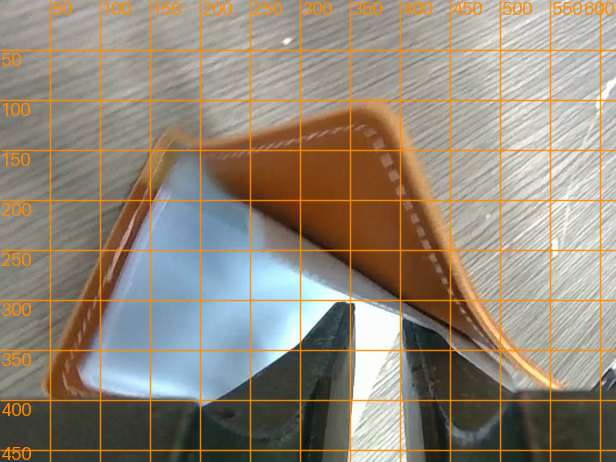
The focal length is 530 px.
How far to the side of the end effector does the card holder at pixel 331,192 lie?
0.008 metres left

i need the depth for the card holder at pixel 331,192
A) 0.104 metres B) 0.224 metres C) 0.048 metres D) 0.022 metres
A

